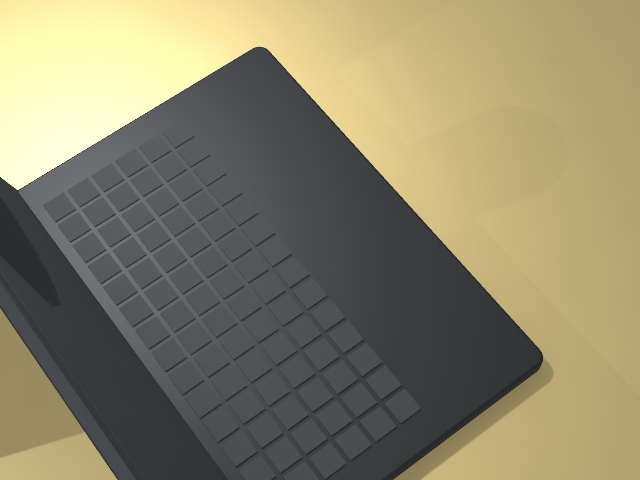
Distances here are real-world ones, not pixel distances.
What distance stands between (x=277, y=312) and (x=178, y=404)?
3.35 inches

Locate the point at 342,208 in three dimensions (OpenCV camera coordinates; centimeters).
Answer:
(1.5, -2.1, 78.9)

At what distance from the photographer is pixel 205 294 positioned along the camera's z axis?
0.76 m

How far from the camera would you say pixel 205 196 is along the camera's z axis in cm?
79.4

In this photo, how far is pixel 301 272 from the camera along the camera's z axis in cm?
76.6

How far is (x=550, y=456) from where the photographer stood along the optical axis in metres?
0.72

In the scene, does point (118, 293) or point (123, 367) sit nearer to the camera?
point (123, 367)

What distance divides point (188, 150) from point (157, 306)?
11.8 cm

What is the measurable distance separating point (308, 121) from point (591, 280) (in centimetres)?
21.9

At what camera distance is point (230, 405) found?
72.4cm

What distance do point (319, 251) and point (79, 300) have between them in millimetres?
161

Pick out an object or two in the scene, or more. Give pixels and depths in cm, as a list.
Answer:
- laptop [248, 295]: 75.9 cm

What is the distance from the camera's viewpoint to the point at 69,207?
2.596ft

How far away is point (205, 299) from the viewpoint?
758mm

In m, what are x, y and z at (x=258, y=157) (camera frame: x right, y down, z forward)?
(-0.042, -0.056, 0.808)

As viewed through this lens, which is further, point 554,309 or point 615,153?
point 615,153

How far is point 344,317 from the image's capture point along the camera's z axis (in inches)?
29.54

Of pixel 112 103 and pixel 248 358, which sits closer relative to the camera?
pixel 248 358
